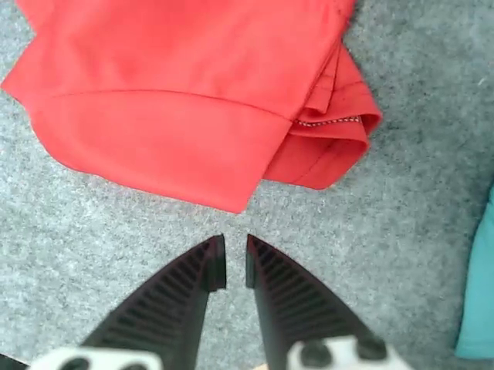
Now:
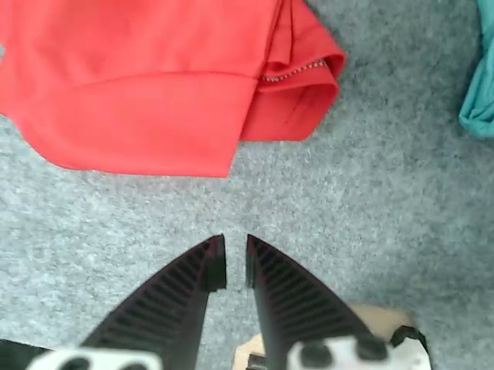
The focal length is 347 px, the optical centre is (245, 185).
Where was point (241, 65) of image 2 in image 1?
[279, 104]
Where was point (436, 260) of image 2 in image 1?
[426, 334]
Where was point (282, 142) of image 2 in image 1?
[298, 187]
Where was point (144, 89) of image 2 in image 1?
[174, 106]
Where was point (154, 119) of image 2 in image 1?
[177, 139]
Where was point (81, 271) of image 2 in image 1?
[56, 277]
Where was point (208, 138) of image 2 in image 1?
[230, 170]
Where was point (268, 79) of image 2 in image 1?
[301, 123]
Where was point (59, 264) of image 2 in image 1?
[34, 264]
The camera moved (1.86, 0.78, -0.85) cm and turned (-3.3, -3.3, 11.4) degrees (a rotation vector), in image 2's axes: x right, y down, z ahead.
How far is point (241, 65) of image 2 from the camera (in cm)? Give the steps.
Same point in image 1: (279, 104)
Lens distortion: small
With the camera's turn undone = (279, 104) rotated by (3.3, 3.3, -11.4) degrees = (281, 75)
Shift in x = 281 − 241 = 40 px
Pixels from centre = 281 − 245 = 36 px
Depth = (focal length × move right − pixels from centre × move ahead) ÷ shift = (347 × 1.86 − 36 × (-0.85)) ÷ 40 = (645.42 − (-30.6)) ÷ 40 = 676.02 ÷ 40 = 16.9 cm
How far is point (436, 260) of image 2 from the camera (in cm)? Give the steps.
Same point in image 1: (426, 334)
Lens distortion: small
With the camera's turn undone = (426, 334) rotated by (3.3, 3.3, -11.4) degrees = (473, 275)
Shift in x = 473 − 436 = 37 px
Pixels from centre = 473 − 245 = 228 px
Depth = (focal length × move right − pixels from centre × move ahead) ÷ shift = (347 × 1.86 − 228 × (-0.85)) ÷ 37 = (645.42 − (-193.8)) ÷ 37 = 839.22 ÷ 37 = 22.7 cm
